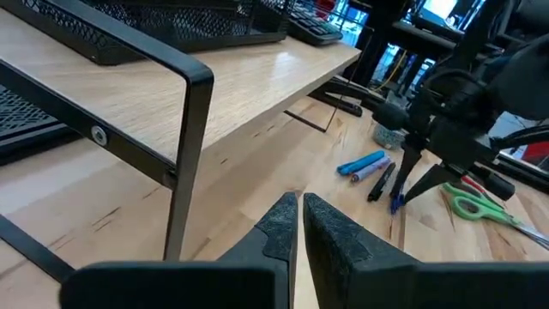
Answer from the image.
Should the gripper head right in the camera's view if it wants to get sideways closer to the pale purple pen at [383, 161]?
yes
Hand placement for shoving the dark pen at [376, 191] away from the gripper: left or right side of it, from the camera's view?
left
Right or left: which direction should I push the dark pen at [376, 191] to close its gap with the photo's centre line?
left
